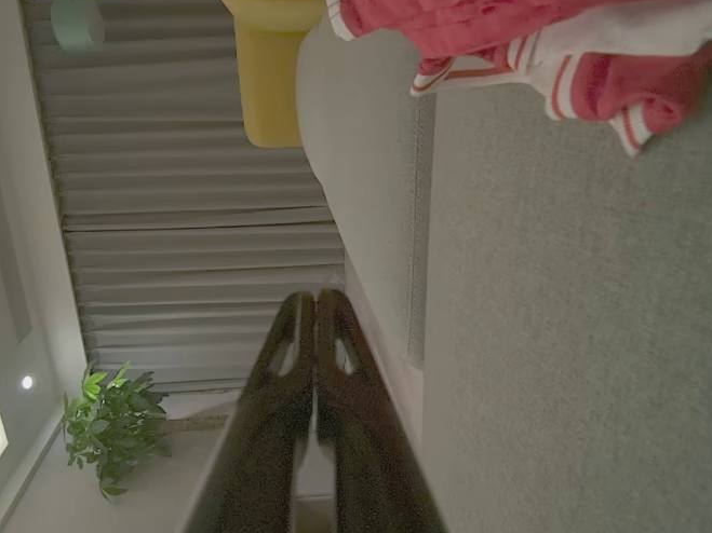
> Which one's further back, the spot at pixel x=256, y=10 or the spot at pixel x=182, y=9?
the spot at pixel x=182, y=9
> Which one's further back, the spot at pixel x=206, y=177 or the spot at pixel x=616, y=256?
the spot at pixel x=206, y=177
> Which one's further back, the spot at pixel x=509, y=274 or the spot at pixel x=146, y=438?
the spot at pixel x=146, y=438
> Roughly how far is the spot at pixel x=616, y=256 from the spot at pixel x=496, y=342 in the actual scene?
roughly 0.3 feet
